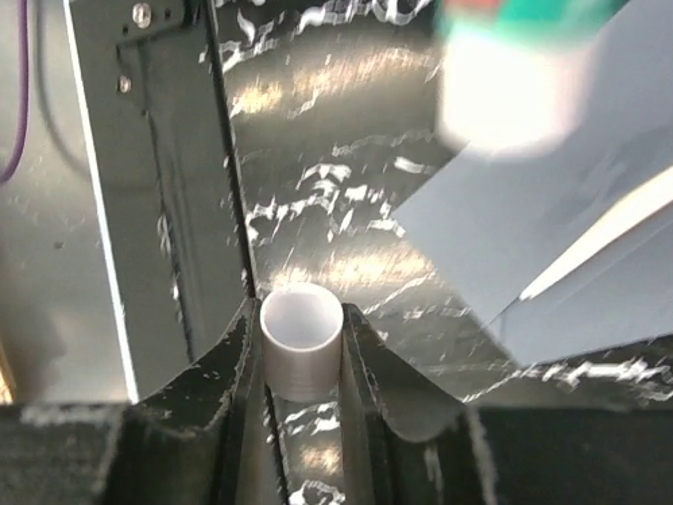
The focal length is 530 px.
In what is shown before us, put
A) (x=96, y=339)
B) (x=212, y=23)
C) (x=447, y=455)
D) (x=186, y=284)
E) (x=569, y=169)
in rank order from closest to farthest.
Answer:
(x=447, y=455), (x=569, y=169), (x=212, y=23), (x=186, y=284), (x=96, y=339)

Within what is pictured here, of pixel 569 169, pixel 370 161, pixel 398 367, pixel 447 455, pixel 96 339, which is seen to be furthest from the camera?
pixel 96 339

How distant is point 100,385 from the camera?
452 mm

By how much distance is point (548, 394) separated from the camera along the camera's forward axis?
340 mm

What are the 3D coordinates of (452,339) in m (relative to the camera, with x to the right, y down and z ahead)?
(0.076, 0.057, 0.355)

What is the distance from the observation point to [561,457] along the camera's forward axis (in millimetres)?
33

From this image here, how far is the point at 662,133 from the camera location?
30.0 cm

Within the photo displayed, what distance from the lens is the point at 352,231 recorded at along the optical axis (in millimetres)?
368

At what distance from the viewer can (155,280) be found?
0.419 m

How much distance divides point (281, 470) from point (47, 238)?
282 mm

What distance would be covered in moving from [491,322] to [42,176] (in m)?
0.388

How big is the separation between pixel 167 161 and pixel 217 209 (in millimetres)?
57

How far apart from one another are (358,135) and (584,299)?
0.574ft

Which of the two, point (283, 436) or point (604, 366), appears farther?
point (283, 436)

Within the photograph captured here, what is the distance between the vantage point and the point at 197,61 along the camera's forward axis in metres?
0.388

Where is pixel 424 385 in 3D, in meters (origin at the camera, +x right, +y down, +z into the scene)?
(0.014, 0.022, 0.088)

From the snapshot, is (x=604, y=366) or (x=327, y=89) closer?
(x=604, y=366)

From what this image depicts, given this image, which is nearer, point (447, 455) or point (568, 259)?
point (447, 455)

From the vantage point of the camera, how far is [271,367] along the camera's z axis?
9.6 centimetres

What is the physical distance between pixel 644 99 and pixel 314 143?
20.0 centimetres

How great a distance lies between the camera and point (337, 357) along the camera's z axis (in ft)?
0.337

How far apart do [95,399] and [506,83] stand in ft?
1.360

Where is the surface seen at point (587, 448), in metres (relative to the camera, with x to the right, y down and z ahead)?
(0.016, 0.012, 0.034)
